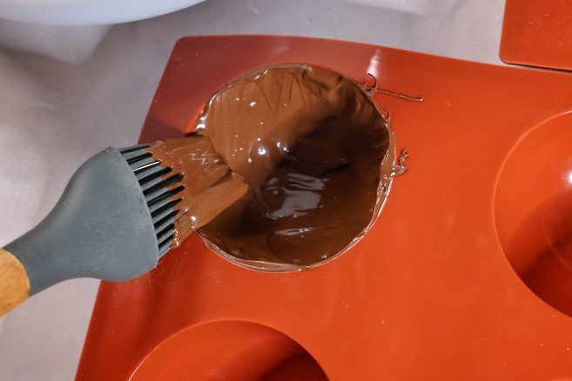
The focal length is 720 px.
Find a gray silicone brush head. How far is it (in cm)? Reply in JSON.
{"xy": [104, 222], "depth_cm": 18.8}
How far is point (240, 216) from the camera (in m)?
0.267
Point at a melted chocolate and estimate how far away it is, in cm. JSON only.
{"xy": [289, 166], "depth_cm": 28.1}
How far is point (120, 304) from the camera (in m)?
0.247
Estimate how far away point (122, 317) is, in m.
0.245
